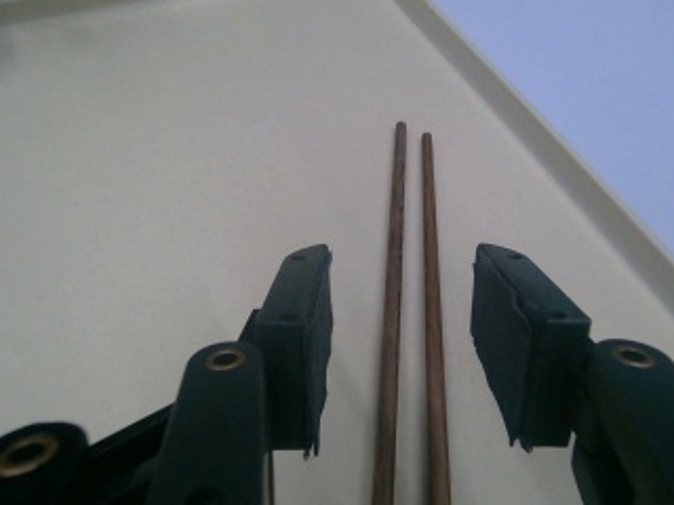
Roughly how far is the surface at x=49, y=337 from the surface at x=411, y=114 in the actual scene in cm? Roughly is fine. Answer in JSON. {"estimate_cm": 17}
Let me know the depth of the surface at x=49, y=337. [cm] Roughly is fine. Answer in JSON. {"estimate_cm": 16}
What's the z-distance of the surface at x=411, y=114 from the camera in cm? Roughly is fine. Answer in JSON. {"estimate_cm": 21}
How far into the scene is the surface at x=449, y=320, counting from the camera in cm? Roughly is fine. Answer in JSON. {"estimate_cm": 16}
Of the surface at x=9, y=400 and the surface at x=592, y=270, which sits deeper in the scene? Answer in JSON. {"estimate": "surface at x=592, y=270"}
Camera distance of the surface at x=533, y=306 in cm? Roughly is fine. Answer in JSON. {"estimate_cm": 7}
